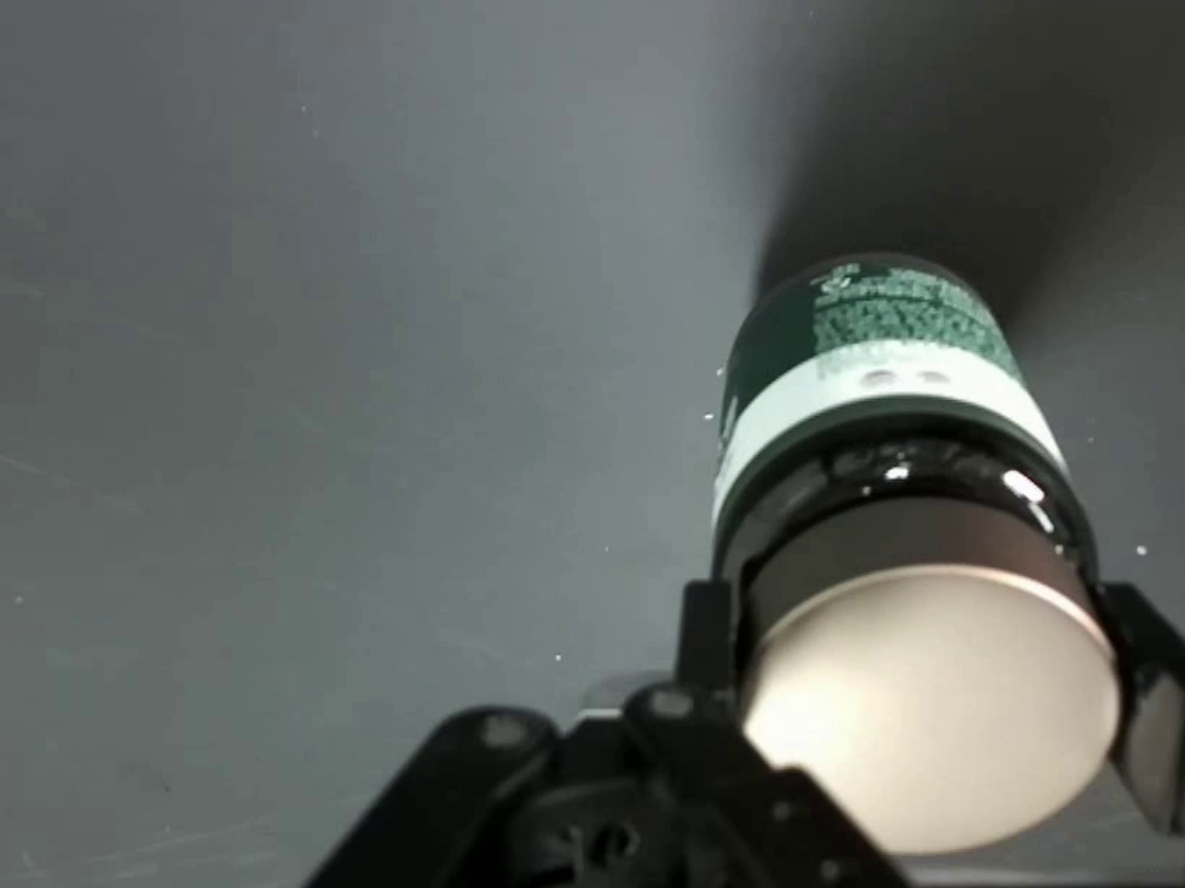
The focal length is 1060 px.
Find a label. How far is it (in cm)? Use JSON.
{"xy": [867, 334], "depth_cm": 19.5}
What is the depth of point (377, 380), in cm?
29.0
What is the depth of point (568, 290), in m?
0.27
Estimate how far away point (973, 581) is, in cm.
14.1
